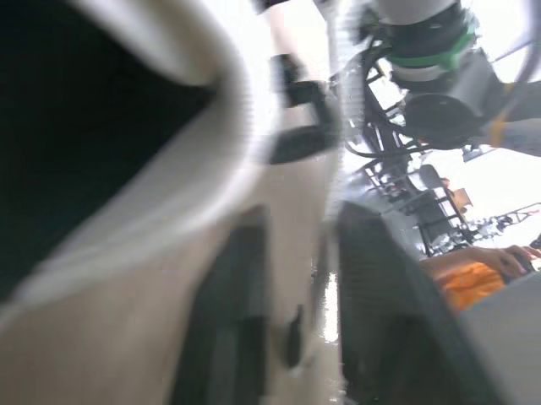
The front-to-back separation from pixel (62, 64) back to pixel (435, 26) is 143 mm.
Looking through the camera, pixel (413, 77) is about 266 mm away.
The distance between the camera and pixel (483, 114) comes out to 270 mm.
